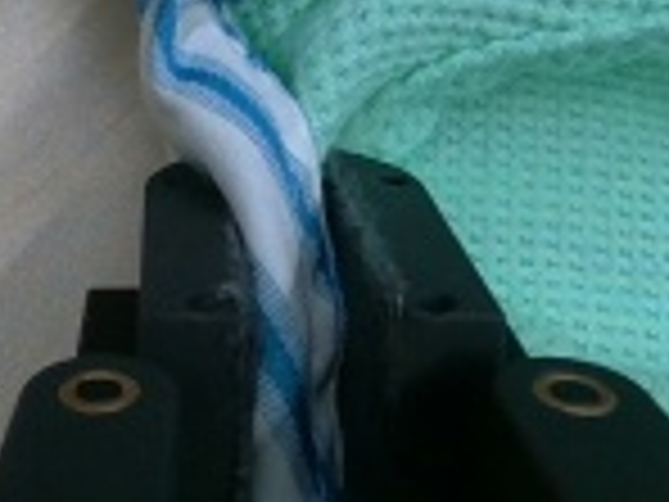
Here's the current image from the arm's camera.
Comparing pixel x=345, y=345 with pixel x=639, y=323, the nearer to the camera is pixel x=345, y=345.
The extra depth of pixel x=571, y=241 over the blue-and-white striped collar seen at x=296, y=314 is 2.1 cm.
The distance between the lens and pixel x=300, y=142 is 8.7 cm.
The range from the camera to pixel x=336, y=106 is 9.2 cm.
